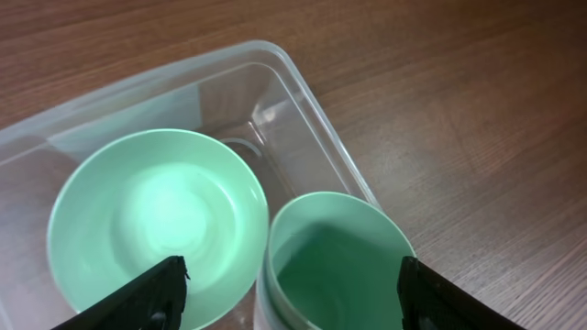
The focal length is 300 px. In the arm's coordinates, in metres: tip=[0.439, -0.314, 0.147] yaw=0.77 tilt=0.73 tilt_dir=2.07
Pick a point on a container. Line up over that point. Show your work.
Container: pixel (231, 94)
Spot straight below the gripper: (255, 254)
Gap right in the picture ≈ -0.021 m
Gap up in the picture ≈ 0.110 m
Picture right, in the arm's axes = (cos(yaw), sin(yaw)) = (cos(0.77), sin(0.77)) = (0.718, 0.696)
Picture up, in the arm's axes = (-sin(yaw), cos(yaw)) = (-0.696, 0.718)
Move = gap right × picture right + gap up × picture up = -0.021 × (0.718, 0.696) + 0.110 × (-0.696, 0.718) = (-0.092, 0.064) m
Goal = tip + move = (0.439, -0.314) + (-0.092, 0.064) = (0.347, -0.250) m
Length of the move = √((-0.092)² + 0.064²) = 0.112 m
Lined up before moving (within 0.02 m)? 0.112 ≥ 0.02, so no
